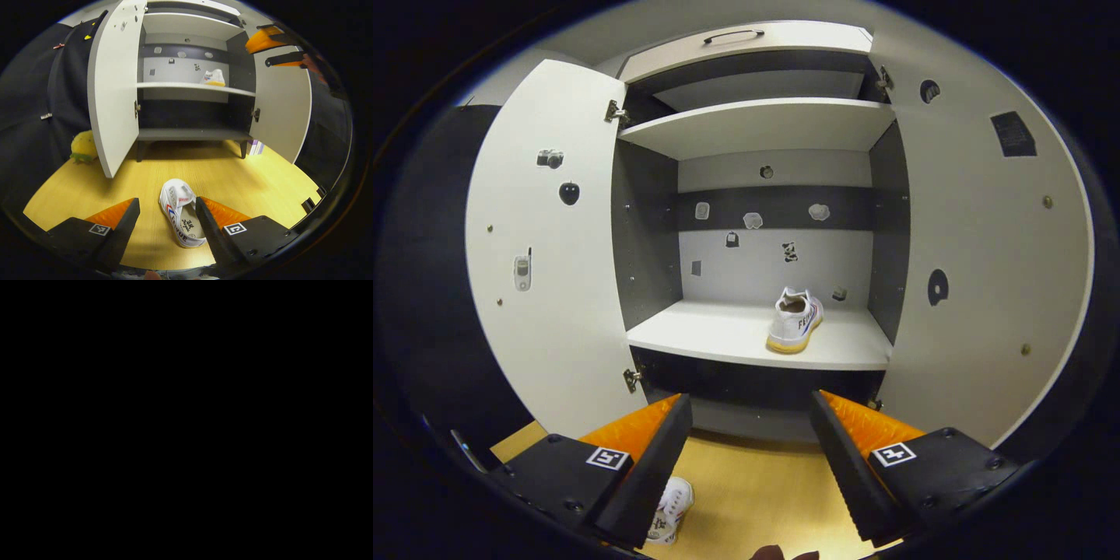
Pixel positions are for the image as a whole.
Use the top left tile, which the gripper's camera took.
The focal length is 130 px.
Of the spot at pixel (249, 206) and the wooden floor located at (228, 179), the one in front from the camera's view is the spot at pixel (249, 206).
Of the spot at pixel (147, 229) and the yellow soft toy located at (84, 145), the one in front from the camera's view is the spot at pixel (147, 229).
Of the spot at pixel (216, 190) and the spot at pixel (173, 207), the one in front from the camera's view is the spot at pixel (173, 207).
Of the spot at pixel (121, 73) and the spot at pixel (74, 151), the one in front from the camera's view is the spot at pixel (121, 73).
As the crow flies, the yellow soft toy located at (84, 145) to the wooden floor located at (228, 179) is 59.9 cm.
